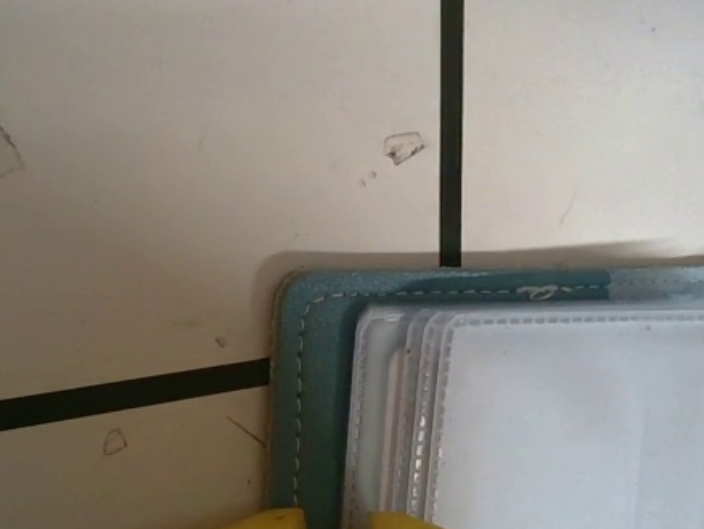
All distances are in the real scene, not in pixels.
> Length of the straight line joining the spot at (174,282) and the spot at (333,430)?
3.1 cm
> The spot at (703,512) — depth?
12.5 cm
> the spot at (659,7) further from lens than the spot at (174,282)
yes
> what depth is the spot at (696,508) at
12.4 cm
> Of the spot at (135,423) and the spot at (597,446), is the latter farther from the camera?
yes
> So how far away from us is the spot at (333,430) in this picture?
9.0 cm
